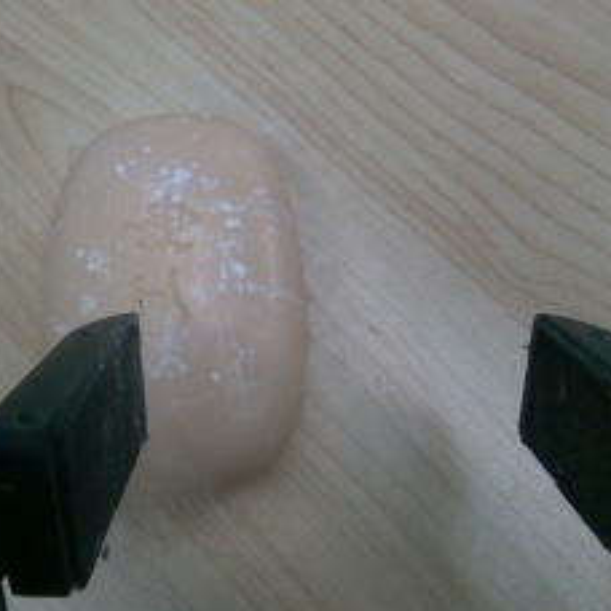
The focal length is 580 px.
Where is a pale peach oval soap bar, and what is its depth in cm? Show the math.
Location: (172, 247)
Edge pixels: (155, 119), (196, 489)
Span in the image = sqrt((196 - 155)**2 + (489 - 119)**2) = 372 px
Real span ~ 8.4 cm
Distance = focal length * real span / span in the image = 580 * 8.4 / 372 = 13.1 cm
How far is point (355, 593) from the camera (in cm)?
12.5
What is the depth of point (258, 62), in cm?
17.0
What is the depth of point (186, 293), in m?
0.12
